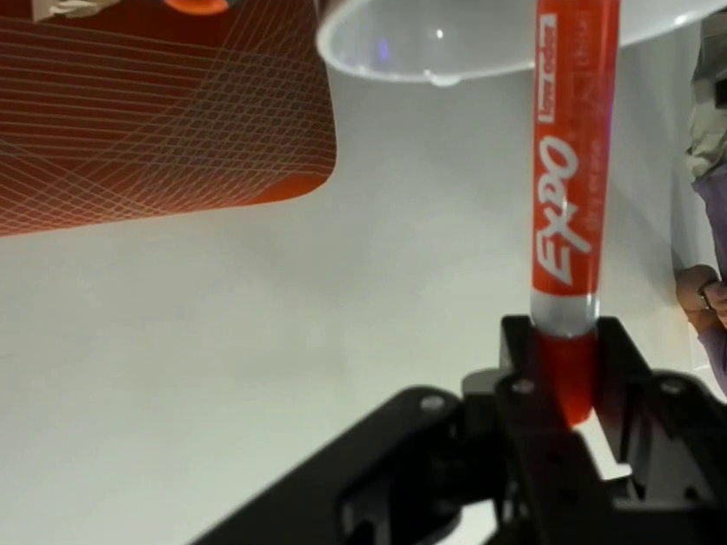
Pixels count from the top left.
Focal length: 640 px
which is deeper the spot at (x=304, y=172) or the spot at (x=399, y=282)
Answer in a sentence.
Comparing the spot at (x=304, y=172) with the spot at (x=399, y=282), the object at greater depth is the spot at (x=399, y=282).

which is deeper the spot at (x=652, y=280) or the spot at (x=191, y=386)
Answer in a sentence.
Comparing the spot at (x=652, y=280) with the spot at (x=191, y=386), the object at greater depth is the spot at (x=652, y=280).

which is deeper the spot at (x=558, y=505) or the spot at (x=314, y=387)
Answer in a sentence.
Comparing the spot at (x=558, y=505) with the spot at (x=314, y=387), the object at greater depth is the spot at (x=314, y=387).

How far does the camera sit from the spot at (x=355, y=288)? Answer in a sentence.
Relative to the camera, the spot at (x=355, y=288) sits at a depth of 1.22 m.

